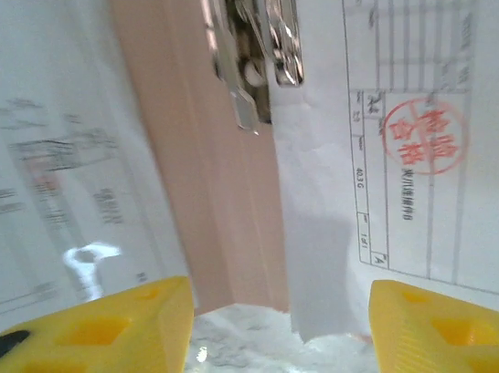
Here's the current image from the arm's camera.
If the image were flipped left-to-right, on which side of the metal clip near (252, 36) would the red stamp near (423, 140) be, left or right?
Left
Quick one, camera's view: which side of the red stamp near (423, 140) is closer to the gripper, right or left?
Left
